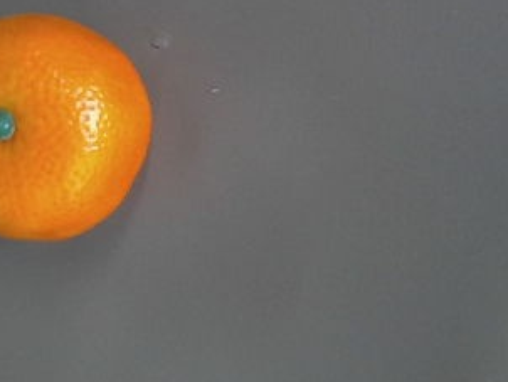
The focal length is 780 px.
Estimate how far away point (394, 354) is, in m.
0.26
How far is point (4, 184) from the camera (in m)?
0.23
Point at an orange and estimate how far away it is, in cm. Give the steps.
Location: (34, 115)
Edge pixels: (34, 14), (34, 239)
Apparent span = 239 − 14 = 225 px
True span ≈ 6.9 cm
Distance = focal length × true span / apparent span = 780 × 6.9 / 225 = 23.9 cm
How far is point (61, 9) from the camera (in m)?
0.28
